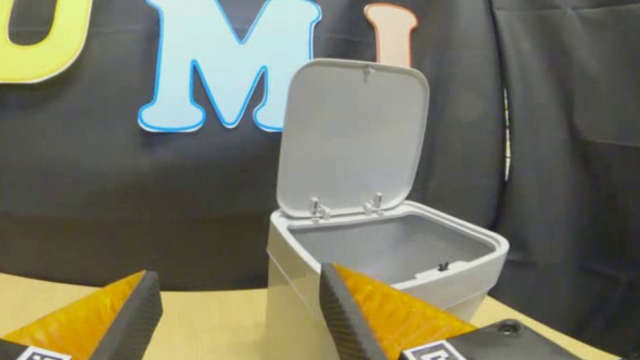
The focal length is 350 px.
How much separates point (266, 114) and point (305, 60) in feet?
0.557

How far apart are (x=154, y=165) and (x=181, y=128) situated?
3.92 inches

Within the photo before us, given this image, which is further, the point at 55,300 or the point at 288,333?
the point at 55,300

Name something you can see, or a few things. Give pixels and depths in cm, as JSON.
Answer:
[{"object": "bin", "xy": [305, 344], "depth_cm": 32.8}]

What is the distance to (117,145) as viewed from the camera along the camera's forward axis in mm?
575

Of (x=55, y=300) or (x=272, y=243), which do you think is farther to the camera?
(x=55, y=300)

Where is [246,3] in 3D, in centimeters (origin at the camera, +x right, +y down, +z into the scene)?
(-14.9, -44.7, 67.1)

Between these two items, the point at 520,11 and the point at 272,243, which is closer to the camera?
the point at 272,243

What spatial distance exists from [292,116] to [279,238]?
0.163 m

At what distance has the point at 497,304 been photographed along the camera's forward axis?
688 mm

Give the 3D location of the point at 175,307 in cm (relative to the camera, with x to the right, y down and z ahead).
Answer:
(-26.9, 30.6, 61.9)

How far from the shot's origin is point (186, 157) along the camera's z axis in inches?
25.11

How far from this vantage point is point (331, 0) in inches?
30.03

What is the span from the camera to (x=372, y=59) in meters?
0.846

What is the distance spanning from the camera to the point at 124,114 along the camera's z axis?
0.570m

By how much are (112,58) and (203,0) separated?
9.47 inches

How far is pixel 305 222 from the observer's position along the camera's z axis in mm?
444

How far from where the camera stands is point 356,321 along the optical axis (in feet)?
0.375
